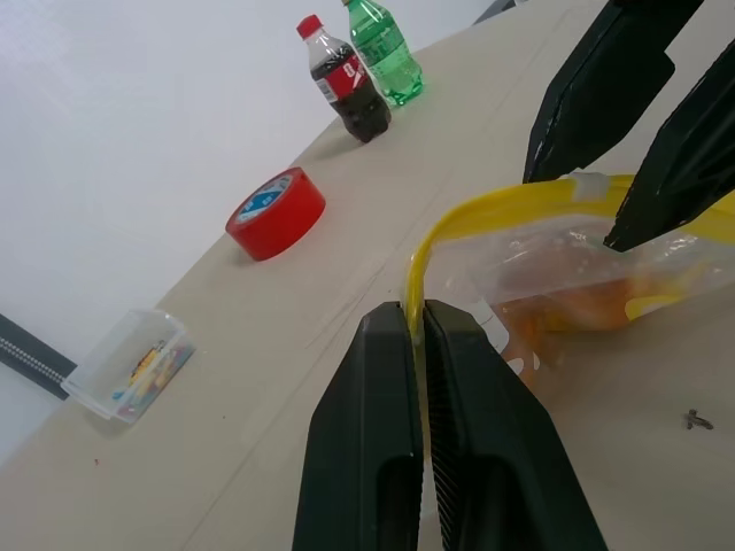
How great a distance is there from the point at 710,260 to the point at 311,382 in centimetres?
21.1

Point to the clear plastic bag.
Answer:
(575, 281)

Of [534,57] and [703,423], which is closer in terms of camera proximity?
[703,423]

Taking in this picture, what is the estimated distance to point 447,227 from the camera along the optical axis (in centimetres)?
12.4

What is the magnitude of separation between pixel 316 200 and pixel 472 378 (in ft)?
1.466

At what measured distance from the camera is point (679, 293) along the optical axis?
174 millimetres

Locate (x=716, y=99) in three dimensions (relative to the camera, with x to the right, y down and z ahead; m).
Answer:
(0.073, -0.038, 0.094)

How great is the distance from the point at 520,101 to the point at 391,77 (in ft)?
0.753

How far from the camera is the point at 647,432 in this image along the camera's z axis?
0.501 feet

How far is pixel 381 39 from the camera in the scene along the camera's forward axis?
552 mm

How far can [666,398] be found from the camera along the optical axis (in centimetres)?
15.7

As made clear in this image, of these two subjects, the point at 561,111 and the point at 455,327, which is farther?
the point at 561,111

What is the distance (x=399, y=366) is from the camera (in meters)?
0.070

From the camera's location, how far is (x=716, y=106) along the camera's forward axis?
0.310 feet

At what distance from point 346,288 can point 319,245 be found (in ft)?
0.355

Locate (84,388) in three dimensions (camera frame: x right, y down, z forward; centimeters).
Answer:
(-27.5, 10.7, 43.6)

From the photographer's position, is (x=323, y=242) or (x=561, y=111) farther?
(x=323, y=242)

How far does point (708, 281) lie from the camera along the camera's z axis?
17.2cm
